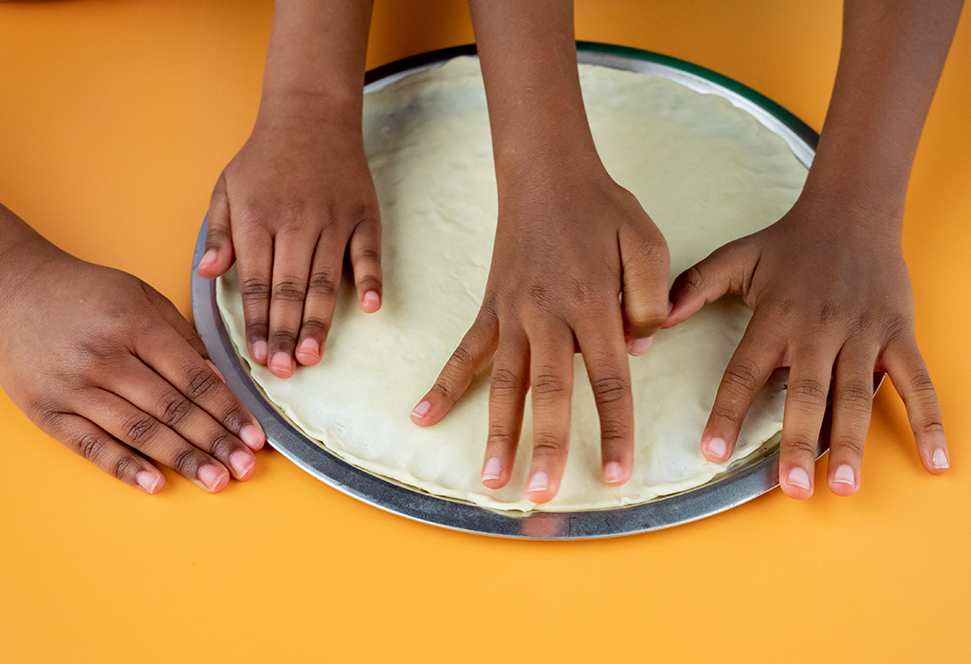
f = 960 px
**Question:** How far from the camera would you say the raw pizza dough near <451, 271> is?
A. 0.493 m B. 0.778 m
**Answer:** A

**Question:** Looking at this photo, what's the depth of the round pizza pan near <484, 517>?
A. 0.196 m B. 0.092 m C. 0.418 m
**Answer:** C

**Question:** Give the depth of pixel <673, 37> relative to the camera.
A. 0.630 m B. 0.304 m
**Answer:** A

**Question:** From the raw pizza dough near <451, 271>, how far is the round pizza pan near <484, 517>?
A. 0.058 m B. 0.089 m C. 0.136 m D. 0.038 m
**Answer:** C

